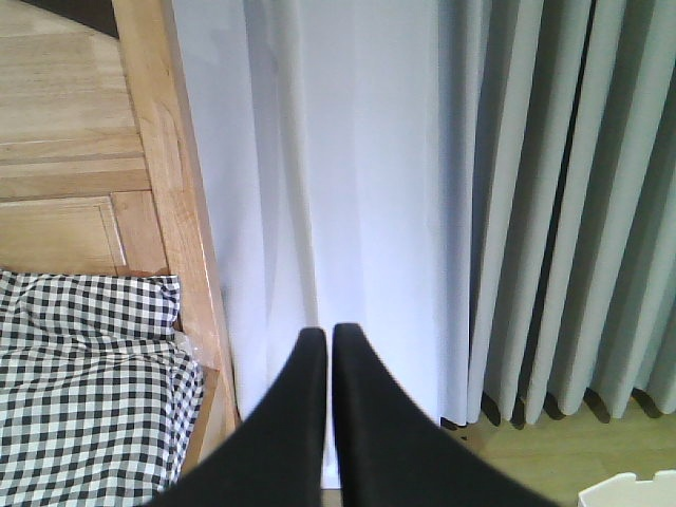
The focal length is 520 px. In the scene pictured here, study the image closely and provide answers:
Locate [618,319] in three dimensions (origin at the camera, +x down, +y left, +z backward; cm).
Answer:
(19.9, -66.3, -120.6)

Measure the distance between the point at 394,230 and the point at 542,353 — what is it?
487 millimetres

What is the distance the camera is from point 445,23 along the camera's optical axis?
857mm

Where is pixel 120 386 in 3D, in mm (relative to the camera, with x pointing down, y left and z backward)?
(204, 271, -700)

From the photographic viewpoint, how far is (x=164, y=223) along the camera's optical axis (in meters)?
0.801

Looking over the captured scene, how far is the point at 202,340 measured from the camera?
0.916 m

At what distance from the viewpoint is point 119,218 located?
0.814 meters

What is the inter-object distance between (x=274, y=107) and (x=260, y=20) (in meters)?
0.134

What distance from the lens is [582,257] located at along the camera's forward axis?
112.8 cm

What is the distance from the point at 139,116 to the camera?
0.766m

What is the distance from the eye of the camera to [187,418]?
807 mm

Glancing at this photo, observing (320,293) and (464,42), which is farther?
(320,293)

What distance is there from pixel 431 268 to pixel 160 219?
517mm

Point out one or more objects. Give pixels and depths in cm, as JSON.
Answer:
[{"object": "curtains", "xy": [475, 190], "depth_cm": 102.7}]

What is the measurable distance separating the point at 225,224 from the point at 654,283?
0.891 meters

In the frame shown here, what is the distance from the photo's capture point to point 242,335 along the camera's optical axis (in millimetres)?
1069

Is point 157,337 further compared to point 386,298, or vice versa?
point 386,298

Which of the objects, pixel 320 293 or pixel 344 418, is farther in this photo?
pixel 320 293
